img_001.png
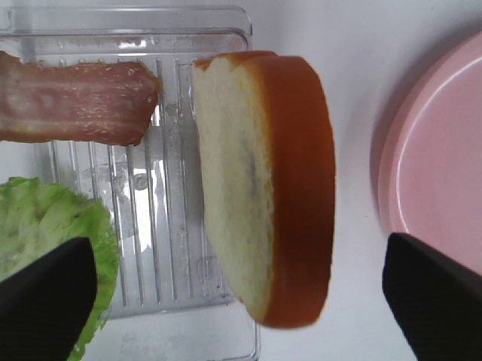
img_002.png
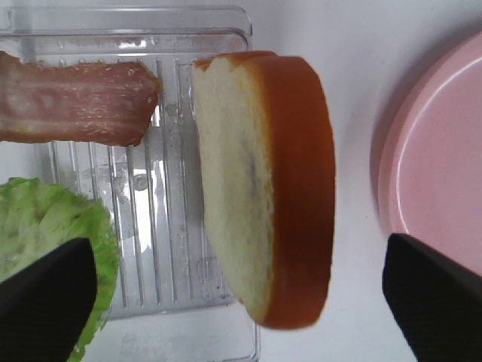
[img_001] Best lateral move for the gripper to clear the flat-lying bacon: right.
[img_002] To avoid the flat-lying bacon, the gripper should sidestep right.
